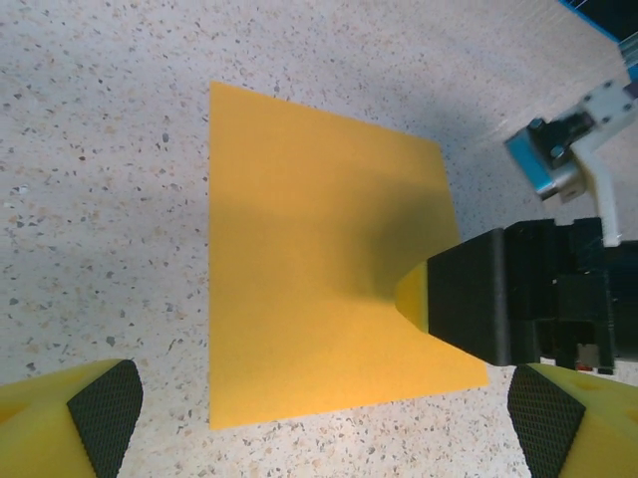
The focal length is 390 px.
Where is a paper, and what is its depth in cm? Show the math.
Location: (331, 204)
Endpoints: (346, 119), (348, 406)
Span in the image = √((348 − 346)² + (406 − 119)²) = 287 px
True span ≈ 18.8 cm
Distance = focal length × true span ÷ span in the image = 390 × 18.8 ÷ 287 = 25.5 cm
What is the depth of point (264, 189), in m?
0.225
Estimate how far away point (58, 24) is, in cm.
19.6
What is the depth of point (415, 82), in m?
0.334
